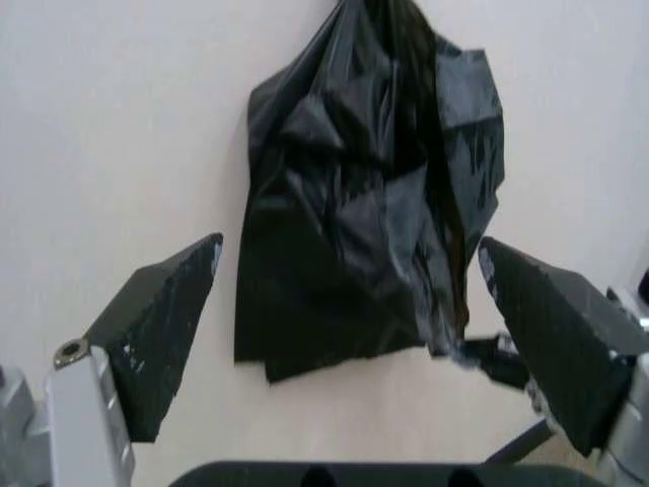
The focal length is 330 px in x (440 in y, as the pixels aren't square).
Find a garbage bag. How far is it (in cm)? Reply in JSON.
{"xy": [377, 167], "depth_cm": 34.4}
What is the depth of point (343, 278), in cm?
40.1
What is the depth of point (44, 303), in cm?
31.7
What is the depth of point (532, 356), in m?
0.099
